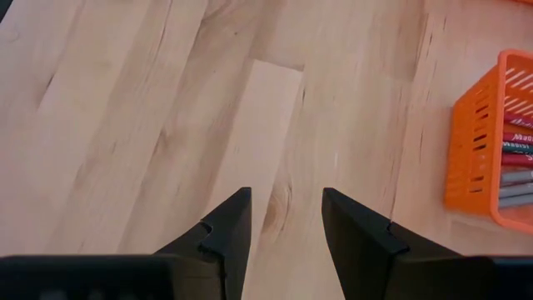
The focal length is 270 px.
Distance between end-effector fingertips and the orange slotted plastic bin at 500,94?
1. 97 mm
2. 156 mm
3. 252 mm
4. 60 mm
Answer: 2.
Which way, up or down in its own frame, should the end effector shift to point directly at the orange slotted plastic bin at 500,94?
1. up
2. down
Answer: 1.
